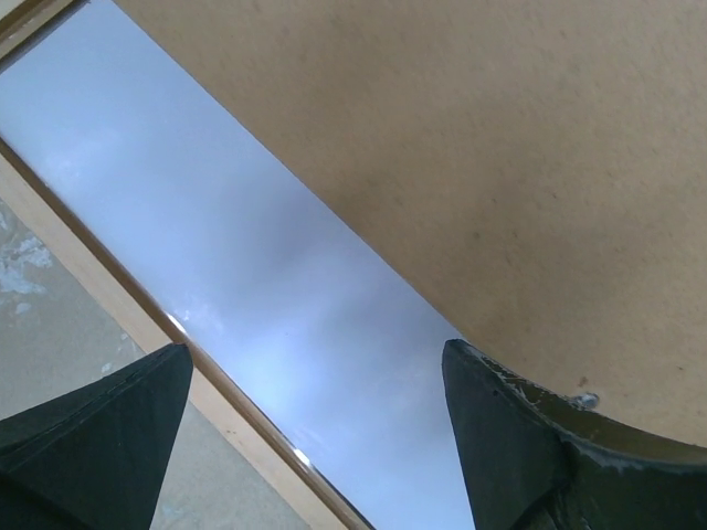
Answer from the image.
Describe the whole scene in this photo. A smooth, shiny, pale blue-white strip runs diagonally across the view, with a plain brown board on its right and a wooden edge on its left. Beyond the wood is a grey surface with whitish marks. Two dark gripper fingers reach in from the bottom corners.
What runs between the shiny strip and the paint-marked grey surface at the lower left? A wooden edge strip
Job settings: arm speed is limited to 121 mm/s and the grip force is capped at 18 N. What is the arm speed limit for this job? The arm speed limit is 121 mm/s.
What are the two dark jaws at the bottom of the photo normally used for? Gripping
Let me know the depth of the white sheet at (232, 265). In centimeters, please. A rough figure will do. Just the number. 25
For this image, is the surface at (579, 477) less than 15 cm away from the camera? yes
Figure out whether the surface at (517, 470) or the surface at (30, 61) is nearer the camera. surface at (517, 470)
